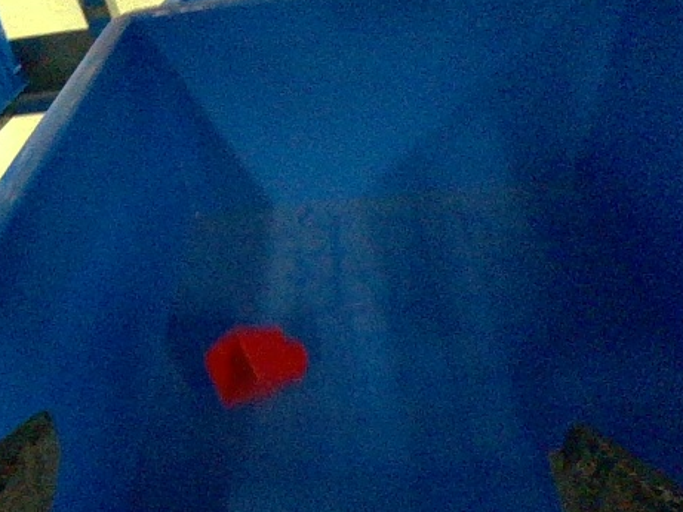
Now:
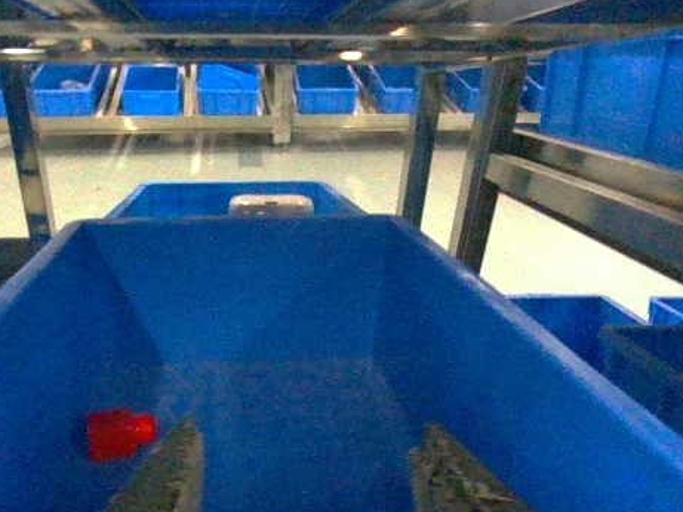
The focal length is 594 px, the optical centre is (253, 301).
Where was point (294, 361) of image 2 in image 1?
[455, 193]
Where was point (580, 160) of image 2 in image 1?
out of view
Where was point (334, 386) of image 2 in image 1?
[519, 233]
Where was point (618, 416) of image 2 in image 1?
out of view
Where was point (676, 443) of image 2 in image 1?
out of view
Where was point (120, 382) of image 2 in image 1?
[218, 240]
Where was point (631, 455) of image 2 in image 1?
out of view
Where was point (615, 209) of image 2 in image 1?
out of view
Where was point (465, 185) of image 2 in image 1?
out of view
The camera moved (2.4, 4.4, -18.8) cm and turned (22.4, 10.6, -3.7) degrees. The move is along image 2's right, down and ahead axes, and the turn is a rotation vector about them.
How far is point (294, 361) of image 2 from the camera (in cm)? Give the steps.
Same point in image 1: (455, 193)
Lens distortion: small
With the camera's turn undone = (455, 193) rotated by (-22.4, -10.6, 3.7) degrees = (337, 438)
Parallax in y = 438 - 361 = 77 px
Pixels from centre = 438 - 301 = 137 px
Depth = (focal length * move down - pixels from centre * move ahead) / parallax = (594 * 4.4 - 137 * (-18.8)) / 77 = (2613.6 - (-2575.6)) / 77 = 5189.2 / 77 = 67.4 cm
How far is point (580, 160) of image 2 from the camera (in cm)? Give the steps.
Same point in image 1: out of view, so can't triangulate
Depth: about 81.3 cm
